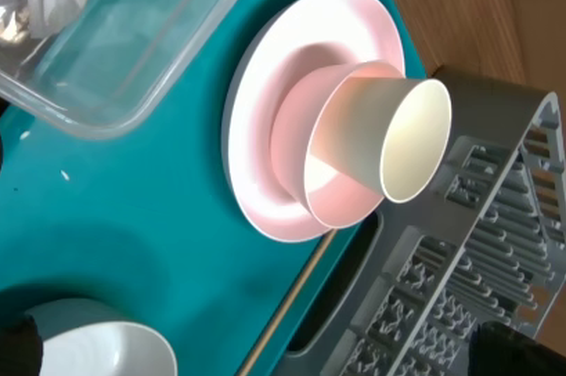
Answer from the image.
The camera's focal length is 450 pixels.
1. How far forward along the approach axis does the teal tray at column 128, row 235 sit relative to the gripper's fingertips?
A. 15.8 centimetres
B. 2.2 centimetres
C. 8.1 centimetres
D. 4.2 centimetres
A
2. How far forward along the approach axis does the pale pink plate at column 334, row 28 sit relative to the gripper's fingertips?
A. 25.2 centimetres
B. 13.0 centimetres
A
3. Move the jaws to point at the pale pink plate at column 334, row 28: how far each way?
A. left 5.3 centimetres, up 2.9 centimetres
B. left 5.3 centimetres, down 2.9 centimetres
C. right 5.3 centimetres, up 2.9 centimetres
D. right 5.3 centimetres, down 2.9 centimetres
C
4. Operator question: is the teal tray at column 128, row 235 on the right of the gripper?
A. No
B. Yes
A
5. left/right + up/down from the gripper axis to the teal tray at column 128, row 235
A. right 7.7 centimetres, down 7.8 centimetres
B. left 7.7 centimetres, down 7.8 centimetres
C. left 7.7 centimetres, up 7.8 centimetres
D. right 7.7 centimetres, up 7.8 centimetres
B
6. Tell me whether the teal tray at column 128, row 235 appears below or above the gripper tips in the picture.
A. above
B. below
A
